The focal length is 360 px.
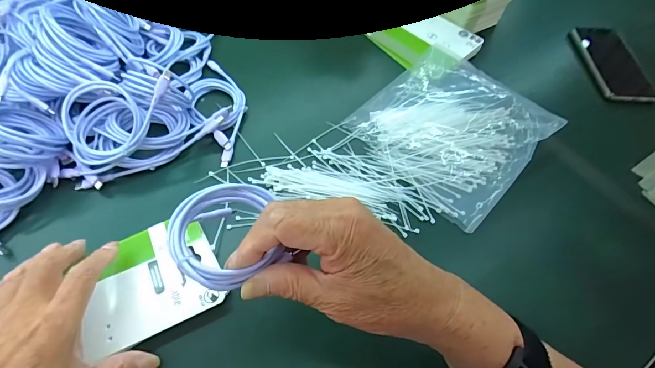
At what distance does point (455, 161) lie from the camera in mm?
432

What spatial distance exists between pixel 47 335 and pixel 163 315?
9.1 centimetres

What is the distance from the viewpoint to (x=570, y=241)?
1.431ft

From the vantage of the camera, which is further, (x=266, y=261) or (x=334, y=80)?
(x=334, y=80)

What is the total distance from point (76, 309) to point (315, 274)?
0.181m

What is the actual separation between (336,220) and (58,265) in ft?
0.787

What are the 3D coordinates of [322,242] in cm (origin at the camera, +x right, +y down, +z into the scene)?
(-0.3, 3.4, 20.9)

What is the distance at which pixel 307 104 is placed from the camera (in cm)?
52.0

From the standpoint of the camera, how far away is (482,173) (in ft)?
1.403

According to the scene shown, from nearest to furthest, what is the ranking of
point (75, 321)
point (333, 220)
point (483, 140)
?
point (333, 220)
point (75, 321)
point (483, 140)

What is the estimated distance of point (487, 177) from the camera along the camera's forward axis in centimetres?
42.1

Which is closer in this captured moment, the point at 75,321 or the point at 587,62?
the point at 75,321

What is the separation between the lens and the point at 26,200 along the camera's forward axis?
0.376m

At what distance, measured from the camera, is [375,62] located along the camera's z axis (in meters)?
0.554

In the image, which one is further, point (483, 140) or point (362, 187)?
point (483, 140)

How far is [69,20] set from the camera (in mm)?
432

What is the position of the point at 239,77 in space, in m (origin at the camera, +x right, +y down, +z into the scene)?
(-0.127, -0.154, 0.521)

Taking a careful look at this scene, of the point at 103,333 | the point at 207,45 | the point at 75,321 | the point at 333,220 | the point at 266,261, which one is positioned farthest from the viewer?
the point at 207,45

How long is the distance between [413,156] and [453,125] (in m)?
0.071

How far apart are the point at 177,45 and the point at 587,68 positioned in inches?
23.56

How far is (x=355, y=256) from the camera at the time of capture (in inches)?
8.29

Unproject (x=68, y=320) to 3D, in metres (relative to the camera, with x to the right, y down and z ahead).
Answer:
(-0.183, 0.096, 0.256)

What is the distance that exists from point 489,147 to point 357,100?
18.8cm
